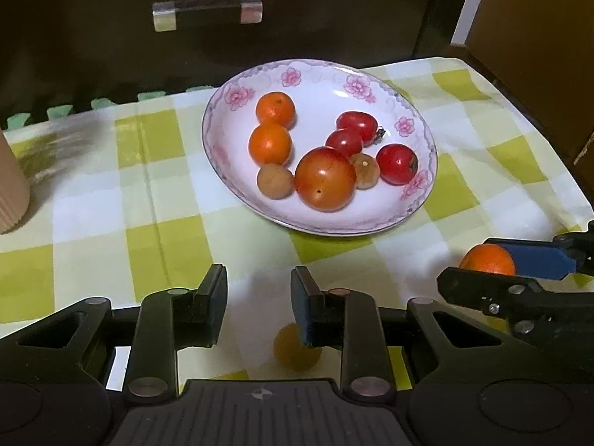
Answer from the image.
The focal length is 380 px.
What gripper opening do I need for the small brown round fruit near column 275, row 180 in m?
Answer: 0.025 m.
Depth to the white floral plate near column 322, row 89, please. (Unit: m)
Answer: 0.344 m.
